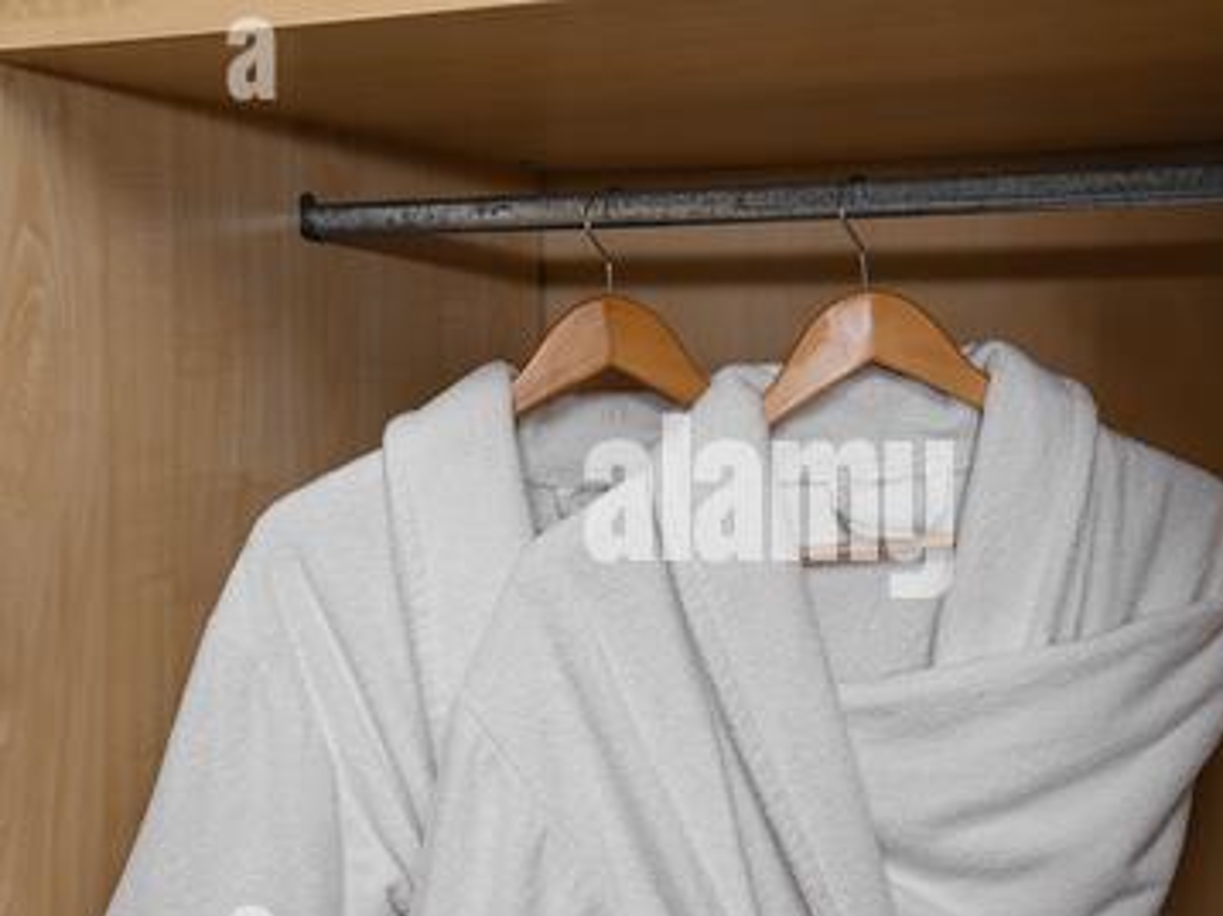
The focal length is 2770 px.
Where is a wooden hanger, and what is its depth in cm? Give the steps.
Location: (862, 350)
Endpoints: (842, 210), (872, 558)
Span in pixels = sqrt((872 - 842)**2 + (558 - 210)**2) = 349 px
True span ~ 24.5 cm
Depth = focal length * true span / span in pixels = 2770 * 24.5 / 349 = 194.5 cm
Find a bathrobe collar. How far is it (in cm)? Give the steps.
Location: (801, 675)
Endpoints: (807, 900), (999, 346)
Span in pixels = sqrt((999 - 807)**2 + (900 - 346)**2) = 586 px
True span ~ 38.7 cm
Depth = focal length * true span / span in pixels = 2770 * 38.7 / 586 = 182.9 cm
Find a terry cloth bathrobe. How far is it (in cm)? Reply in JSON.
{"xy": [845, 736], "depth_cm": 181.9}
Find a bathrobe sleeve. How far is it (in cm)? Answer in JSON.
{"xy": [261, 828], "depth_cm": 187.5}
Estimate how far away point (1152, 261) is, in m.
2.253
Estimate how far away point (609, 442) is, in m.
2.082
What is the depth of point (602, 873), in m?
1.797
